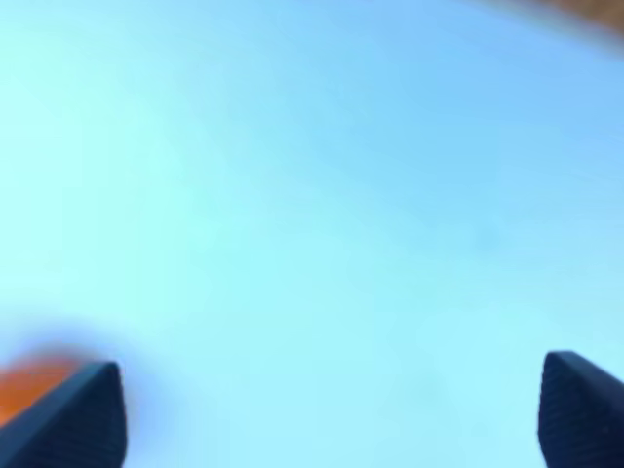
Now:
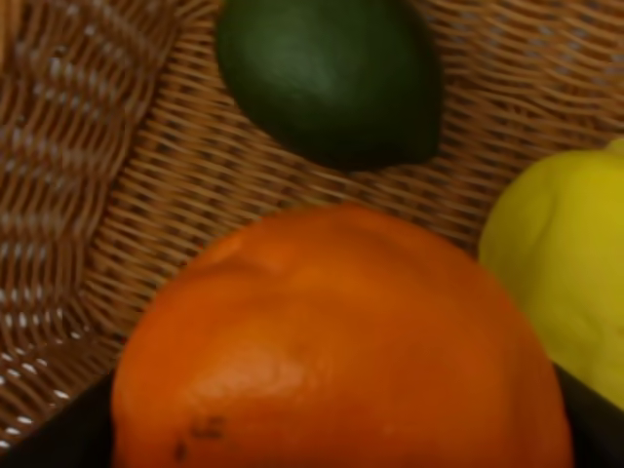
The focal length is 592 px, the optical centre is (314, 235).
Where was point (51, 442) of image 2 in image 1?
on the gripper
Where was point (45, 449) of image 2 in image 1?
on the gripper
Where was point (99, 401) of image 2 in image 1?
on the gripper
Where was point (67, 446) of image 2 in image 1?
on the gripper
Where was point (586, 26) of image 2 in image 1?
out of view
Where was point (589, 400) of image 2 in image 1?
on the gripper
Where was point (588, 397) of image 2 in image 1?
on the gripper
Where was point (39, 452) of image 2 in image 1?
on the gripper
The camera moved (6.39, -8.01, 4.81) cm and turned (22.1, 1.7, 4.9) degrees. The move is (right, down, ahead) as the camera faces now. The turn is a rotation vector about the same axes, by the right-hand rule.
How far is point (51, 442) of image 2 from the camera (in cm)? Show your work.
Match in image 1: it moves with the camera, so can't triangulate
Estimated depth ~ 9.5 cm
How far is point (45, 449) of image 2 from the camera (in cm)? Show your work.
Match in image 1: it moves with the camera, so can't triangulate
Estimated depth ~ 9.2 cm
